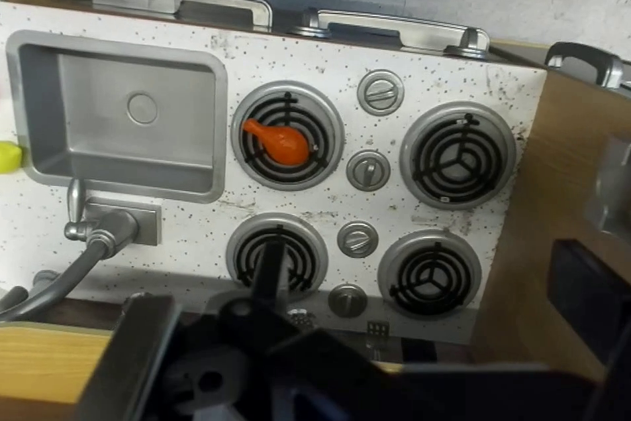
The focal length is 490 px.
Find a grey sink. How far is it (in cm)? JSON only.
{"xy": [106, 107], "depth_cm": 63.9}
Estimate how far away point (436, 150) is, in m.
0.57
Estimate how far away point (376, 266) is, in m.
0.65
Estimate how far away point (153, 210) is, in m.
0.61
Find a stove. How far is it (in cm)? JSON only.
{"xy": [371, 124], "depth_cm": 56.4}
